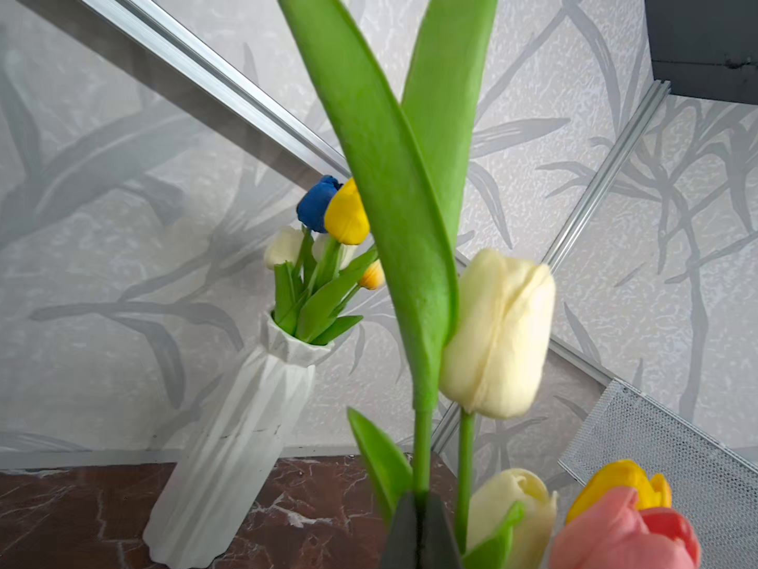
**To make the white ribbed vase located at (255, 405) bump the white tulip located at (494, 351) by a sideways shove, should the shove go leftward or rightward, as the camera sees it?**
rightward

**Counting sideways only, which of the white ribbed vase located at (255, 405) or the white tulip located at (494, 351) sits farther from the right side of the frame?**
the white ribbed vase

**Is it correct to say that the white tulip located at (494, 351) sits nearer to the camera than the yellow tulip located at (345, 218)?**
yes

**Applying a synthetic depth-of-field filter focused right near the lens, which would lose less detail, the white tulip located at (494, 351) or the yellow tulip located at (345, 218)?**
the white tulip

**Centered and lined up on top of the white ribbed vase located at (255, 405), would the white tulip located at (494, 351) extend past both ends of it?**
no

